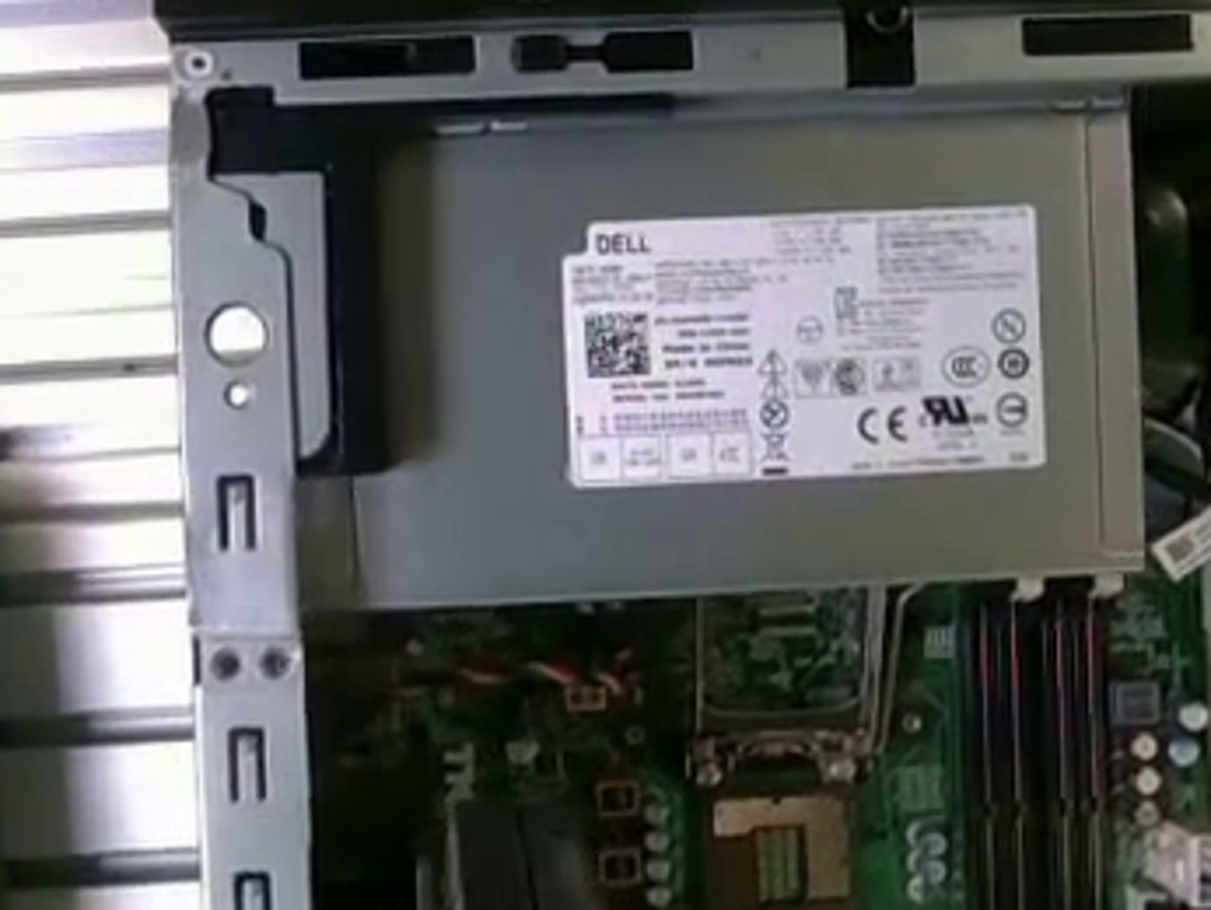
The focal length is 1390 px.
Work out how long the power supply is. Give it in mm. Roughly 122mm
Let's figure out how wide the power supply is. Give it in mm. Roughly 77mm
